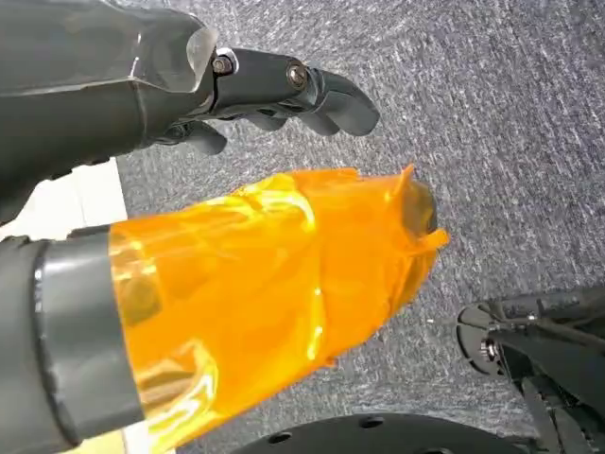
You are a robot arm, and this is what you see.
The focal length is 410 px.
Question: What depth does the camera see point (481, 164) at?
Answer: 54.1 centimetres.

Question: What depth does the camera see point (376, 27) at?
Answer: 61.6 centimetres.

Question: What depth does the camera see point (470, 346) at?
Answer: 54.7 centimetres.

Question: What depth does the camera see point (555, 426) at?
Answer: 26.8 centimetres.

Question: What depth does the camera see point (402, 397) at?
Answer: 63.3 centimetres.

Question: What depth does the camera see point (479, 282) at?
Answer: 55.3 centimetres.

